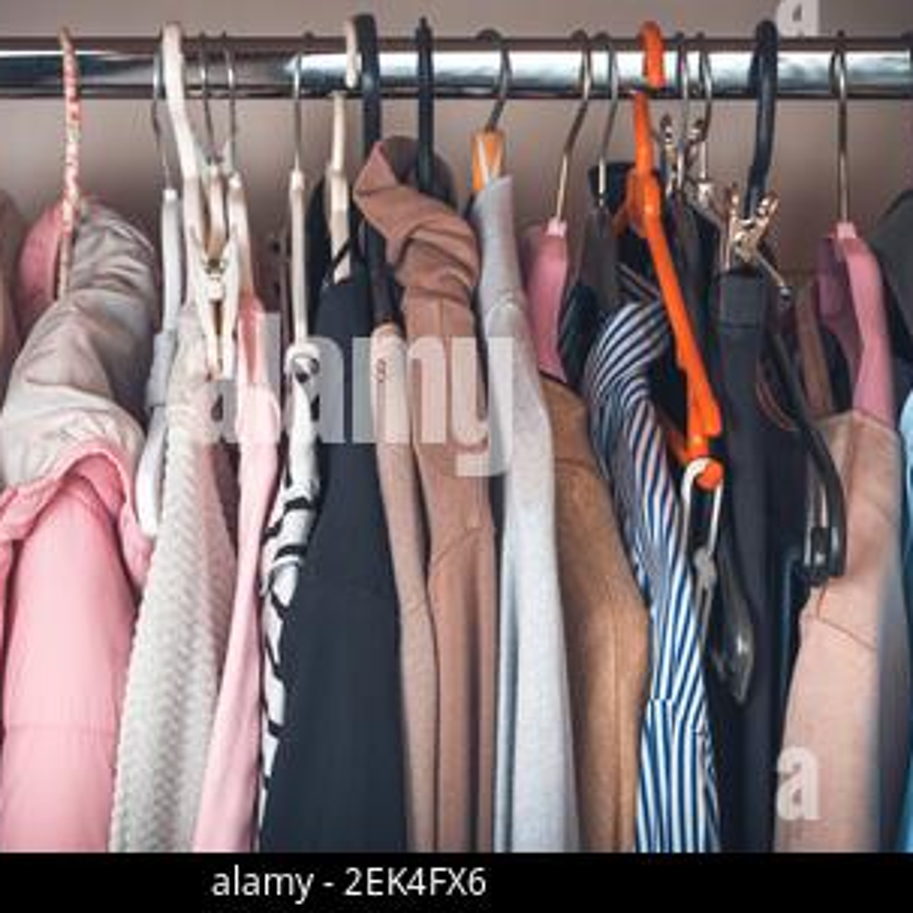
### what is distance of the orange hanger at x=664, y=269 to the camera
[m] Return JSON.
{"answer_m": 1.26}

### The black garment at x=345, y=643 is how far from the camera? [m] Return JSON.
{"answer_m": 1.16}

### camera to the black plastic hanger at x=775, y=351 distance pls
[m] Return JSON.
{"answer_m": 1.28}

